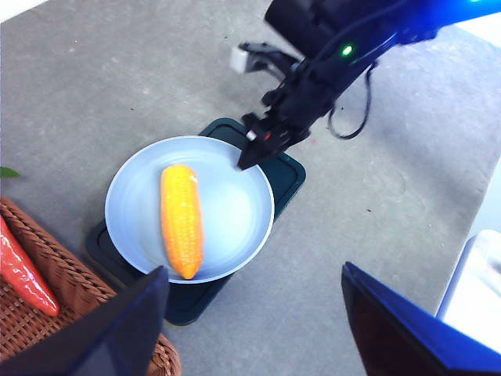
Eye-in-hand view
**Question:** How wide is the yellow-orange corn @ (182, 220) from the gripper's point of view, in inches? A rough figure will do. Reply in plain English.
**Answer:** The yellow-orange corn @ (182, 220) is roughly 2 inches across.

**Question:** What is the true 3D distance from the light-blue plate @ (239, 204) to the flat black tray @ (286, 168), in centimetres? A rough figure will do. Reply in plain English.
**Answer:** From the light-blue plate @ (239, 204) to the flat black tray @ (286, 168) it is 9 centimetres.

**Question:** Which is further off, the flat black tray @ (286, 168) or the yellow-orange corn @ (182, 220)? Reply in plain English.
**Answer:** Measured from the camera, the farther of the flat black tray @ (286, 168) and the yellow-orange corn @ (182, 220) is the flat black tray.

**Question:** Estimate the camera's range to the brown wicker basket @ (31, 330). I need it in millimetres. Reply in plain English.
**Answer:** The distance between the lens and the brown wicker basket @ (31, 330) is 361 millimetres.

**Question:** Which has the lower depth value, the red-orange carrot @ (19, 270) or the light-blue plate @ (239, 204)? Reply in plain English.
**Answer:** Out of the red-orange carrot @ (19, 270) and the light-blue plate @ (239, 204), closest to the camera is the red-orange carrot.

